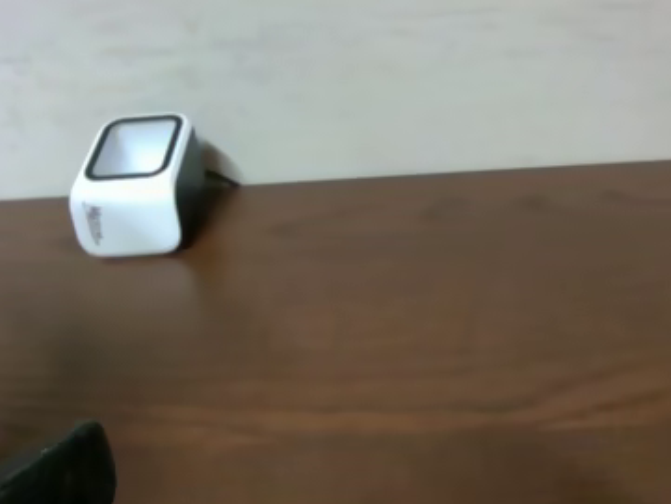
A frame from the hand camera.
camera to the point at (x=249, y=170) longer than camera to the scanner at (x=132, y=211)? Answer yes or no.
yes

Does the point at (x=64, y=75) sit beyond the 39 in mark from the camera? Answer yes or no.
no

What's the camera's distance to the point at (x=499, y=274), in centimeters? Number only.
42.3

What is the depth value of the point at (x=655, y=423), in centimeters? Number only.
28.8

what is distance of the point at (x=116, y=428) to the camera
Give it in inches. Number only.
13.7

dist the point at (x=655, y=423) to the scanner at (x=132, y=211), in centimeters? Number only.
39.8

